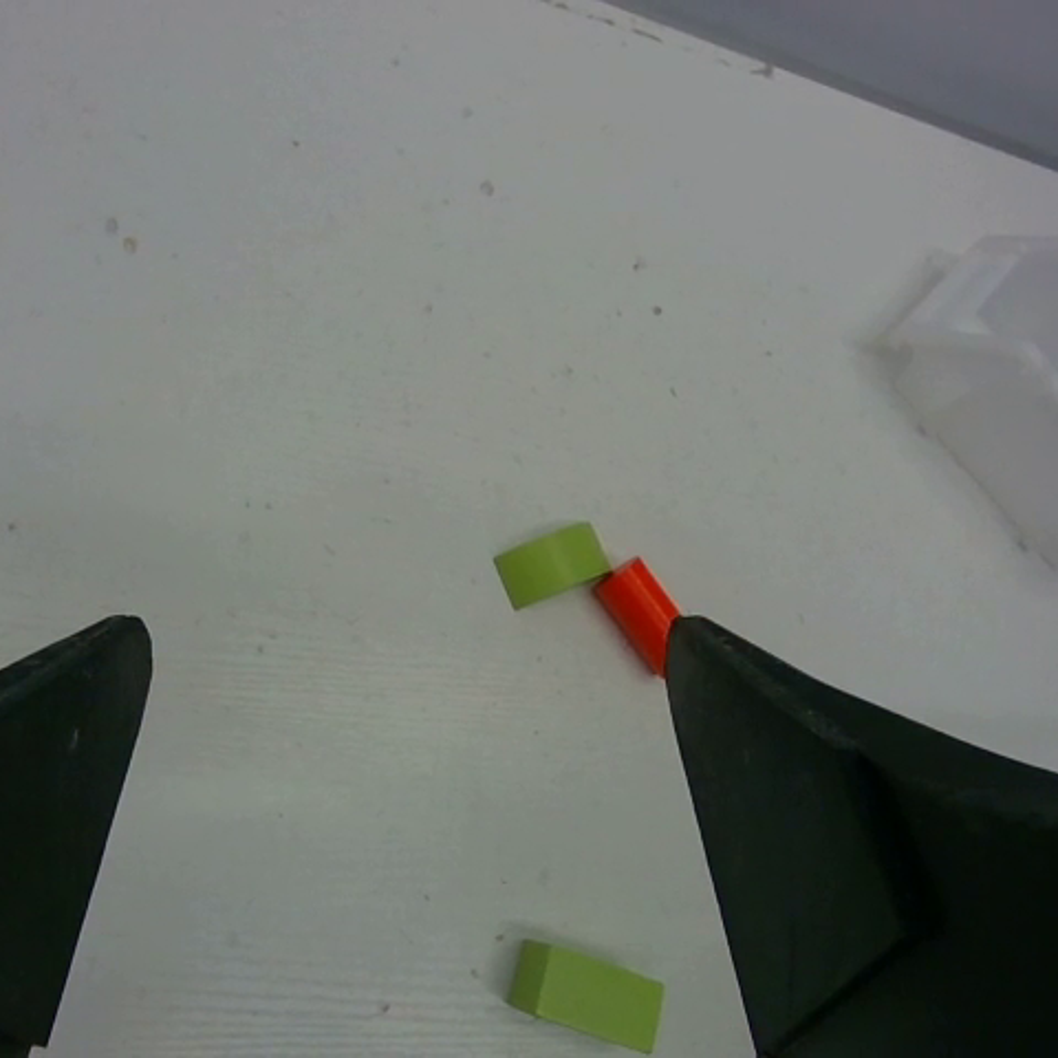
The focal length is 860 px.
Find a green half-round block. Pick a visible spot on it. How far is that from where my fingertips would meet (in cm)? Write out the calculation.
Where the fingertips would meet: at (398, 678), depth: about 14.8 cm
Green half-round block: at (560, 560), depth: about 37.2 cm
Ahead = object depth - fingertip depth = 37.2 - 14.8 = 22.4 cm
Right of the fingertips: about 5.8 cm
Down from the fingertips: about -1.4 cm
Total distance = sqrt(ahead^2 + right^2 + down^2) = sqrt(22.4^2 + 5.8^2 + (-1.4)^2) = 23.2 cm
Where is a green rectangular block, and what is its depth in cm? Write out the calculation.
Location: (560, 986)
Edges: (516, 970), (657, 1019)
Size in pixels = sqrt((657 - 516)^2 + (1019 - 970)^2) = 149 px
True size: about 5.6 cm
Depth = focal length * true size / size in pixels = 860 * 5.6 / 149 = 32.3 cm
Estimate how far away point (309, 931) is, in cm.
30.7
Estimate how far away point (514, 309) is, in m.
0.42
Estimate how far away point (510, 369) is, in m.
0.41
